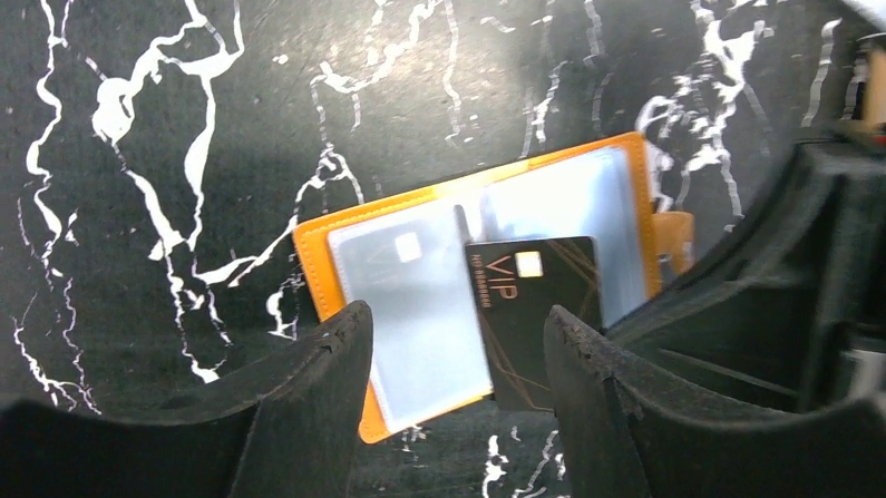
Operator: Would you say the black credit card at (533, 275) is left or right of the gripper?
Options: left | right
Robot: right
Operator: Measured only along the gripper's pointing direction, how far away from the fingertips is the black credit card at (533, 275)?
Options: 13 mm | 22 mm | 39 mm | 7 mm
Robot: 39 mm
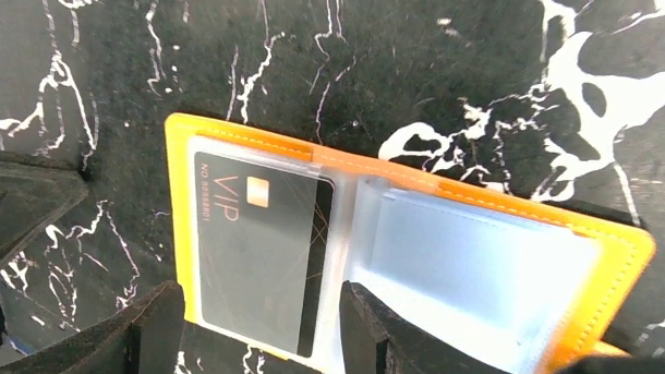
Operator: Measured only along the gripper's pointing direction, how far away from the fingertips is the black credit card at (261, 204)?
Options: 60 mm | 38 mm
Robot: 38 mm
